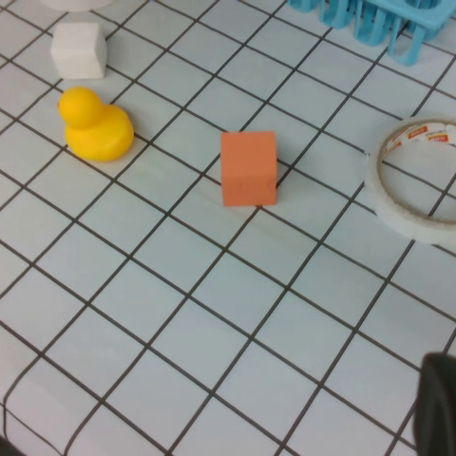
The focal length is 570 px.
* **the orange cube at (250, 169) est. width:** 3.6 cm.
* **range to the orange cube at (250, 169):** 36.6 cm.
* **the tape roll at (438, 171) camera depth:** 40.5 cm.
